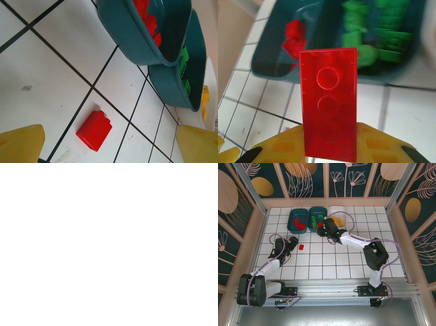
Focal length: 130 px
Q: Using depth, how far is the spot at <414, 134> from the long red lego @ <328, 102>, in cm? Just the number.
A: 17.1
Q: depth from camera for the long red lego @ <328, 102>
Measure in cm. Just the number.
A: 6.9
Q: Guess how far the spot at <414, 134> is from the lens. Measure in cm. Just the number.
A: 17.9
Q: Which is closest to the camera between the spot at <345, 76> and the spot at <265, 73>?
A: spot at <345, 76>
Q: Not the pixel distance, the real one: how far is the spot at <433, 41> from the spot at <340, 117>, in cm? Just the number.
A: 14.5
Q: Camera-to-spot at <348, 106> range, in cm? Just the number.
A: 6.7
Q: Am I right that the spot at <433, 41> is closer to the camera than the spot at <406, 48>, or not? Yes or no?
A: yes
